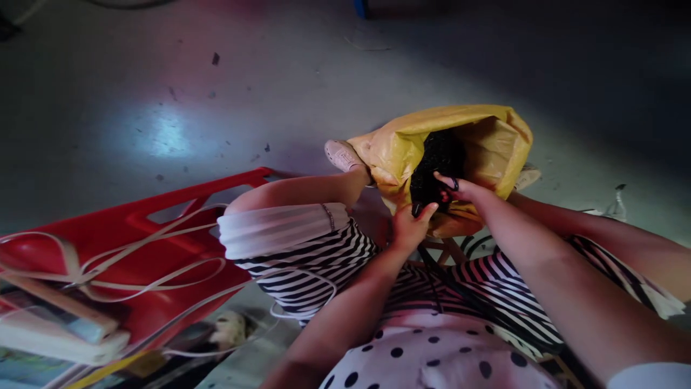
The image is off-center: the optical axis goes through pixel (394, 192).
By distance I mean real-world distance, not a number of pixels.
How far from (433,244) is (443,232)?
0.160 meters

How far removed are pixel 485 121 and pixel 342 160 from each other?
463mm

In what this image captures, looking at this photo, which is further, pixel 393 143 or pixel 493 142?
pixel 493 142

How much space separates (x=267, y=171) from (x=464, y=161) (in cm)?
71.5

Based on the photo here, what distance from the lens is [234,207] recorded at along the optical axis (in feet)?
0.644

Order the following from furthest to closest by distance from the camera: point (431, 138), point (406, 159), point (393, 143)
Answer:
point (431, 138)
point (406, 159)
point (393, 143)

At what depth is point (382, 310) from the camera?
26.4 centimetres

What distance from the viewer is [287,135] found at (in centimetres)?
62.4

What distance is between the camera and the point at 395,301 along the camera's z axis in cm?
28.8

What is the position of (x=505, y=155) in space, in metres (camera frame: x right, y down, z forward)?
(0.264, -0.117, 0.408)

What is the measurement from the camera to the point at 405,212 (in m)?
0.341

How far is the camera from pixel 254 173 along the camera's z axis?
58.7cm

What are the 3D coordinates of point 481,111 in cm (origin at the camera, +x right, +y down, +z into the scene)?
(18.2, -22.5, 36.1)

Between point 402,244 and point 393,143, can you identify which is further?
point 393,143

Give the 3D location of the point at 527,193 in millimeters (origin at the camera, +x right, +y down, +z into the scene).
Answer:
(569, 3, 735)

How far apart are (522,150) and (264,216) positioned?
480 millimetres

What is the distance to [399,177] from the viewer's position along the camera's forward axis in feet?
1.435

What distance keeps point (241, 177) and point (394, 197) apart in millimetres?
497

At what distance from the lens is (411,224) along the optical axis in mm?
316

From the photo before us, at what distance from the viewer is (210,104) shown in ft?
1.922

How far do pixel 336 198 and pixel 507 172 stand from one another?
382mm

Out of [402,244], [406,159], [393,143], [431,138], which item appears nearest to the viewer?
[402,244]

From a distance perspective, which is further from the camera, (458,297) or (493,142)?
(493,142)
